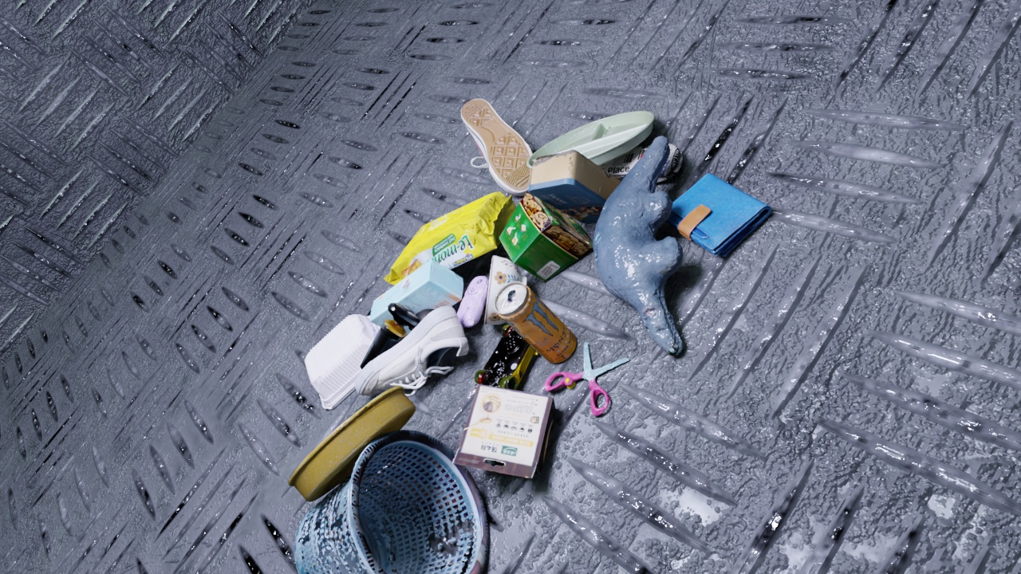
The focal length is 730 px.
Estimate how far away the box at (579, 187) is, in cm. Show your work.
Edge pixels: (534, 162), (604, 204)
Actual span ≈ 12.7 cm
Apparent span = √((604 − 534)² + (204 − 162)²) = 82 px
Distance from the camera = focal length × actual span / apparent span = 730 × 12.7 / 82 = 113.1 cm
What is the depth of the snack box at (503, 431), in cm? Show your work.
Edge pixels: (464, 429), (545, 445)
Actual span ≈ 11.5 cm
Apparent span = √((545 − 464)² + (445 − 429)²) = 83 px
Distance from the camera = focal length × actual span / apparent span = 730 × 11.5 / 83 = 101.1 cm
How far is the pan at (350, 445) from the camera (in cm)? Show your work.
Edge pixels: (298, 491), (405, 395)
Actual span ≈ 21.4 cm
Apparent span = √((405 − 298)² + (491 − 395)²) = 144 px
Distance from the camera = focal length × actual span / apparent span = 730 × 21.4 / 144 = 108.5 cm
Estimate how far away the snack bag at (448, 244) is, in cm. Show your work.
Edge pixels: (384, 278), (508, 219)
Actual span ≈ 24.8 cm
Apparent span = √((508 − 384)² + (278 − 219)²) = 137 px
Distance from the camera = focal length × actual span / apparent span = 730 × 24.8 / 137 = 132.1 cm
